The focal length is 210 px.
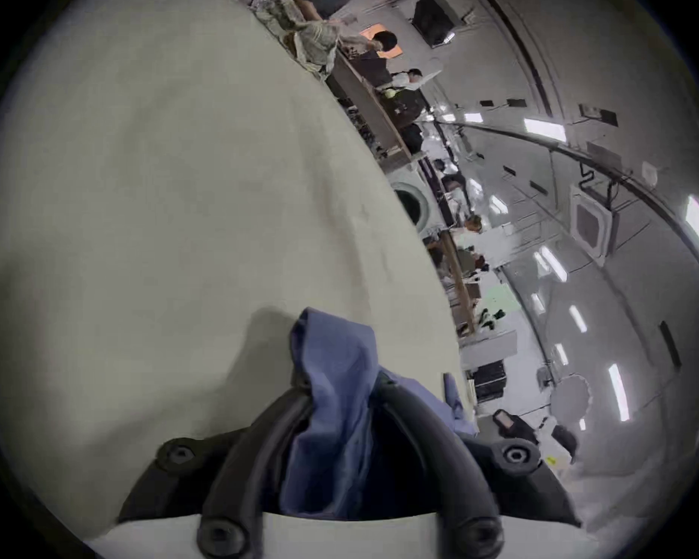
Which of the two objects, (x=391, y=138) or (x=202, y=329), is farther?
(x=391, y=138)

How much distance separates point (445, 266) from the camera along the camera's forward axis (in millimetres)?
1733

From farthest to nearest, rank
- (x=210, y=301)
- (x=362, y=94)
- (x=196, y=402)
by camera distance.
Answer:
(x=362, y=94)
(x=210, y=301)
(x=196, y=402)

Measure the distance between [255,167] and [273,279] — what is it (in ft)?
0.29

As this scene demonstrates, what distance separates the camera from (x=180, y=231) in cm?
7.6

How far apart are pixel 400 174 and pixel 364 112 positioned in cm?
47.7

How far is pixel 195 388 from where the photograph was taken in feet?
0.20

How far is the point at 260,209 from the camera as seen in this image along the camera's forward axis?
5.11 inches

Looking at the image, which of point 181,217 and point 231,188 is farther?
point 231,188

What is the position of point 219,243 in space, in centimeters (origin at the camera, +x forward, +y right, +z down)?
(9.5, -6.6, -1.8)

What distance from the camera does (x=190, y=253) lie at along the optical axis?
79mm

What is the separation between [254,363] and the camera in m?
0.09

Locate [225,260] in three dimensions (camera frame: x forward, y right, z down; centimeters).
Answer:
(9.6, -6.2, -0.9)

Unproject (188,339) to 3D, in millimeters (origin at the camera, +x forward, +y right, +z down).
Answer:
(68, -64, 24)

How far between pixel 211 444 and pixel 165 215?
0.10 m

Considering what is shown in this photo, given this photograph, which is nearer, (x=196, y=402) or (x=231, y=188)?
(x=196, y=402)

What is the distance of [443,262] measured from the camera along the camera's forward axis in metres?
1.72

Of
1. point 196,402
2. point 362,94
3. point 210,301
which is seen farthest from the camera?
point 362,94

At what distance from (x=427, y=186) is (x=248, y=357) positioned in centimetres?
152.3

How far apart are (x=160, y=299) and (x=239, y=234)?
5.9cm

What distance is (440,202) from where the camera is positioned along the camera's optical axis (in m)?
1.40

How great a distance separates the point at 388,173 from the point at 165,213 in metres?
1.46

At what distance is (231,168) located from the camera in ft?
0.37
